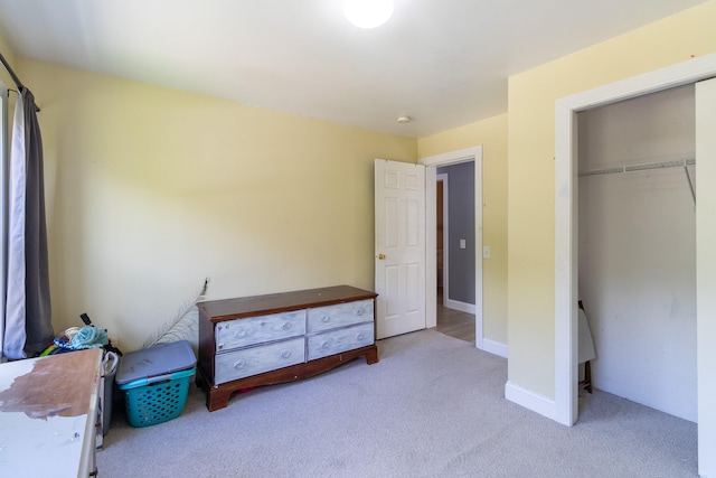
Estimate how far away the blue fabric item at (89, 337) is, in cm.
210.2
